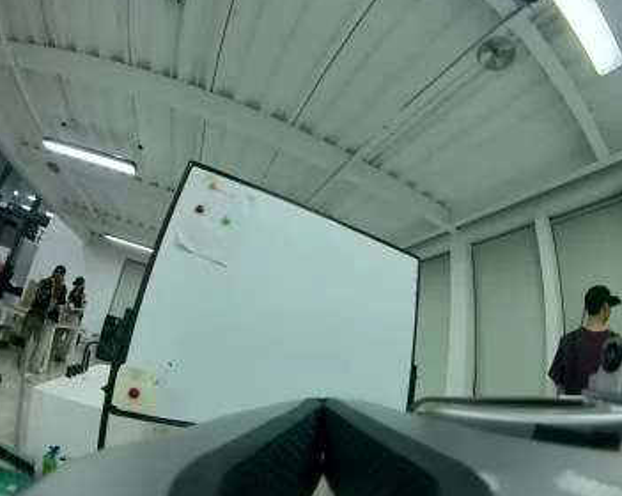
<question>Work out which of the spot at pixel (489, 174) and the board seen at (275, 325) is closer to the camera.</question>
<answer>The board seen at (275, 325).</answer>
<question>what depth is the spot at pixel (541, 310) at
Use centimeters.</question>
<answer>Maybe 178.7 centimeters.</answer>
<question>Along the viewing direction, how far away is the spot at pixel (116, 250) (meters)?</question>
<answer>It's 4.414 meters away.</answer>
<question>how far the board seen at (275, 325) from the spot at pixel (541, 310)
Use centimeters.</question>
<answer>Somewhere around 228.9 centimeters.</answer>
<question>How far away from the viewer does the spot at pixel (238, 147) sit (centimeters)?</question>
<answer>237.8 centimeters.</answer>
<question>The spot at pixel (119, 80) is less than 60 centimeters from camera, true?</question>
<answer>No</answer>
